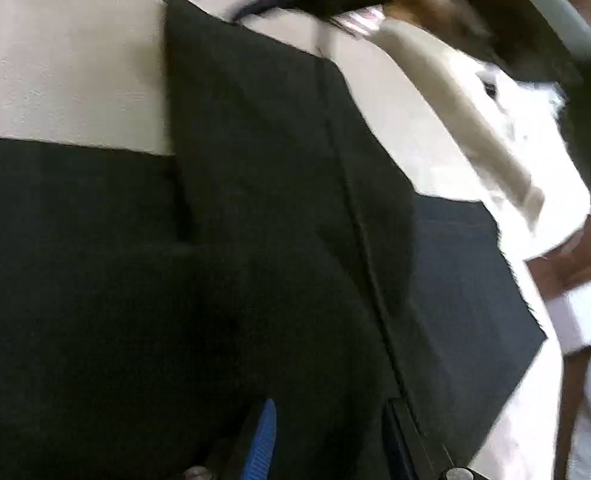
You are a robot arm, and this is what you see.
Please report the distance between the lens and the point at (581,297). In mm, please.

2699 mm

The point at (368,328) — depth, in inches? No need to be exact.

7 in

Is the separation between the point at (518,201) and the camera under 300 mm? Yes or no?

no

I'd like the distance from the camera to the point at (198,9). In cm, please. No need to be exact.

24 cm

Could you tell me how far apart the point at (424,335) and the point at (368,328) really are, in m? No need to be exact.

0.05 m

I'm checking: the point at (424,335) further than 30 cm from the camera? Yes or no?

no

